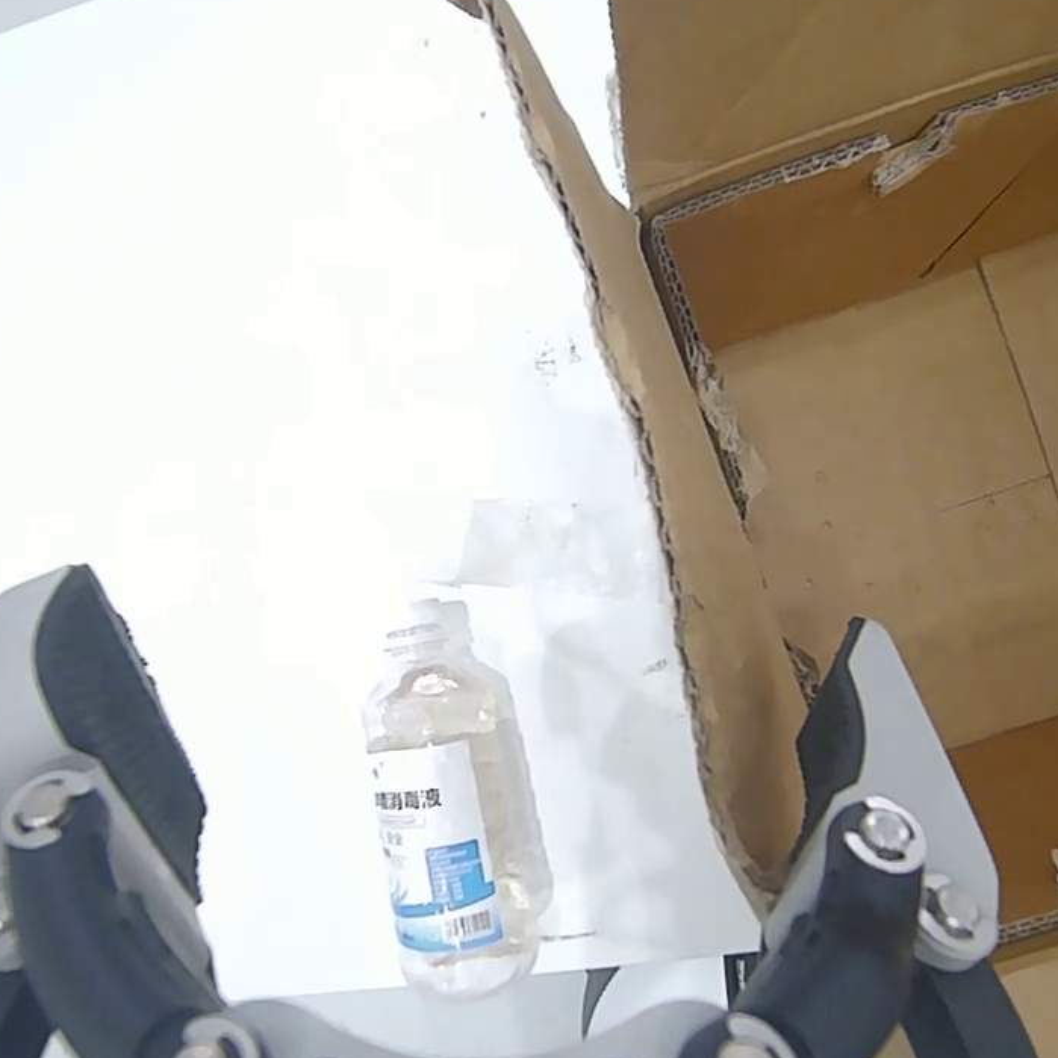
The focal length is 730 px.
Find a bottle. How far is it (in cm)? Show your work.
Pixel: (439, 724)
Edge pixels: (422, 600), (488, 992)
Size in pixels = sqrt((488 - 422)^2 + (992 - 600)^2) = 398 px
Physical size ≈ 18.1 cm
Distance = focal length * physical size / size in pixels = 730 * 18.1 / 398 = 33.2 cm
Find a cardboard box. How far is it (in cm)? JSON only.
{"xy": [1037, 291], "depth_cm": 33.6}
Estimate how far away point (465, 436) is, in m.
0.38
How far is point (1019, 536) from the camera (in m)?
0.34
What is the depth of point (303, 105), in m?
0.39
